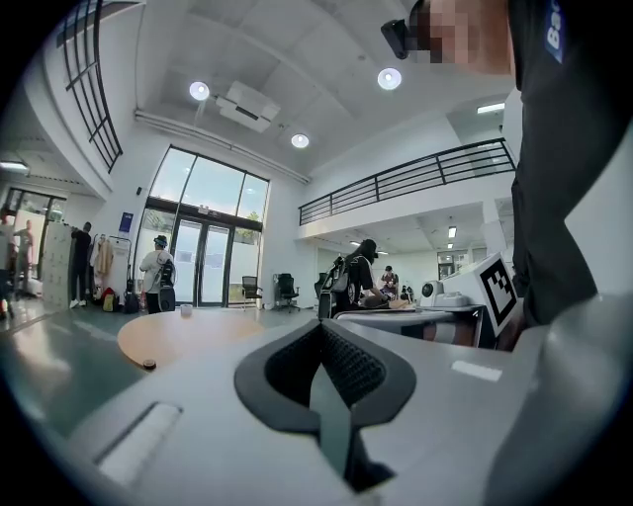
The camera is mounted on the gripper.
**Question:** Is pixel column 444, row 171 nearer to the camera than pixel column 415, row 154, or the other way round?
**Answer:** Pixel column 444, row 171.

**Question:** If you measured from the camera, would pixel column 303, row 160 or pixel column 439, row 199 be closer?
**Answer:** Pixel column 439, row 199.

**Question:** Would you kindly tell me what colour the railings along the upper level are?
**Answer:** The railings along the upper level are black.

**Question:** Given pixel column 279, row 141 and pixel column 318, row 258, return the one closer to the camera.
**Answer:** Pixel column 279, row 141.

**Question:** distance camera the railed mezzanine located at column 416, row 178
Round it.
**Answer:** Approximately 10 feet.

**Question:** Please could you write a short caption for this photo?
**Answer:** Fisheye view of a busy, high-ceilinged indoor space

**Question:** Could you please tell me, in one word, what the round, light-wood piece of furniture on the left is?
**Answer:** Table

